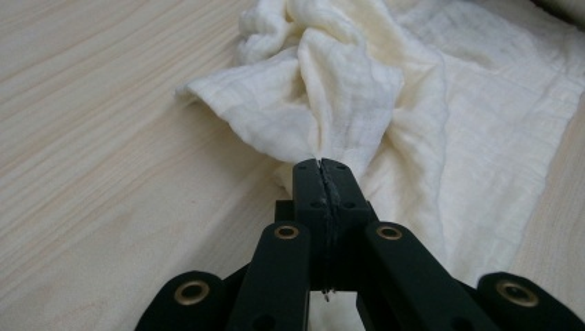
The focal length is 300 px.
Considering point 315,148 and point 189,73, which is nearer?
point 315,148

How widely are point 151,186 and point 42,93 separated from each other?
0.288ft

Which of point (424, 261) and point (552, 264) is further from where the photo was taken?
point (552, 264)

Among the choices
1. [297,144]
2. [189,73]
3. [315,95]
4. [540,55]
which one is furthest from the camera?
[540,55]

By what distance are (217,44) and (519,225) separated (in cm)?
19.8

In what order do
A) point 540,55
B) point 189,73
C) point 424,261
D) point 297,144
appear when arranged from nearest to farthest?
1. point 424,261
2. point 297,144
3. point 189,73
4. point 540,55

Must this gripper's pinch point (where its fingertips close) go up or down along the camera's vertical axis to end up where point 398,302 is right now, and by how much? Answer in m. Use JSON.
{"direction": "down", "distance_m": 0.018}

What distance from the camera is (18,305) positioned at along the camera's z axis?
118 millimetres

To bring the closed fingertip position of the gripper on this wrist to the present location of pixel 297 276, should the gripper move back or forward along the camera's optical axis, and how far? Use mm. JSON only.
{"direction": "back", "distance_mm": 55}

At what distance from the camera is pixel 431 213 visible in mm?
129

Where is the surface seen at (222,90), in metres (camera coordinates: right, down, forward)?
(-0.034, -0.037, 0.146)

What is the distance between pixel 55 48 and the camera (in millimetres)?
178

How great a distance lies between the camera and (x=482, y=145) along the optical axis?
0.169 m

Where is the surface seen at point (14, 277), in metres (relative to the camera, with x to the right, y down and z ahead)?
(-0.114, 0.046, 0.122)

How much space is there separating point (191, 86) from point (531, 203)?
18.5 centimetres

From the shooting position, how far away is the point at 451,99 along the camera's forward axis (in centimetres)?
18.3

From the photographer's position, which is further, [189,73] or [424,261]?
[189,73]

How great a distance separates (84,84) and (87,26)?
48mm

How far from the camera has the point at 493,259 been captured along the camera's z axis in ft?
0.460

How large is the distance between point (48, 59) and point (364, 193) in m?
0.195

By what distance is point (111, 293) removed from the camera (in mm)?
122

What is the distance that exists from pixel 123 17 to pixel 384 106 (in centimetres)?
17.6

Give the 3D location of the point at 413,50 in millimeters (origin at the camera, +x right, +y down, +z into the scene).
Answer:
(69, -66, 171)

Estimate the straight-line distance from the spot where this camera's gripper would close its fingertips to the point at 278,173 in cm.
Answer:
3.7

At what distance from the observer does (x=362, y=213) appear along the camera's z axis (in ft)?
0.253

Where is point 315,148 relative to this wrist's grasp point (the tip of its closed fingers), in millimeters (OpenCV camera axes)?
(0, -15, 20)

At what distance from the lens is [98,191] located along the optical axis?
14.1 centimetres
